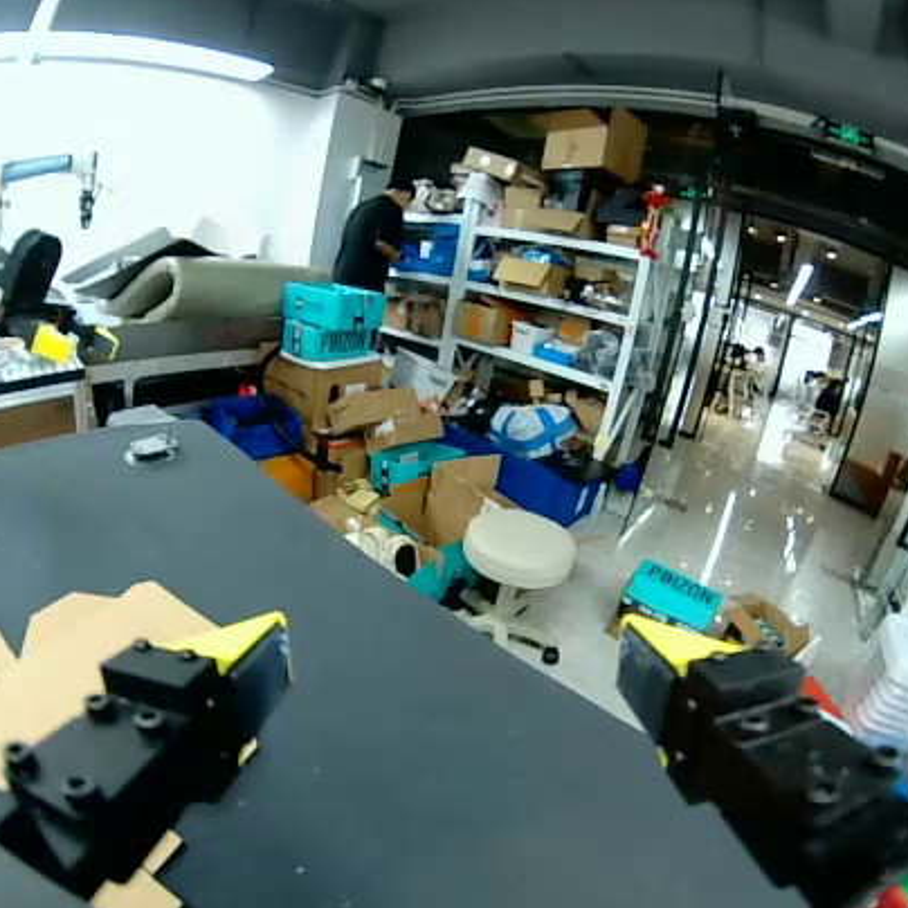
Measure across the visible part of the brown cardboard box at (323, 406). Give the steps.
Actual span ~ 26.1 cm
Edge pixels: (323, 428), (324, 369)
Apparent span = sqrt((324 - 323)**2 + (428 - 369)**2) = 59 px
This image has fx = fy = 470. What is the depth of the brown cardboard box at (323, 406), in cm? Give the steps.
Depth = focal length * actual span / apparent span = 470 * 26.1 / 59 = 207.9 cm
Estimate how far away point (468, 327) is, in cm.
285.1
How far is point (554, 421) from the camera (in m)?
2.386
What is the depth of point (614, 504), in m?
2.555
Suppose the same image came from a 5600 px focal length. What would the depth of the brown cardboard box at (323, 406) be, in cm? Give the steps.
Depth = focal length * actual span / apparent span = 5600 * 26.1 / 59 = 2477.3 cm
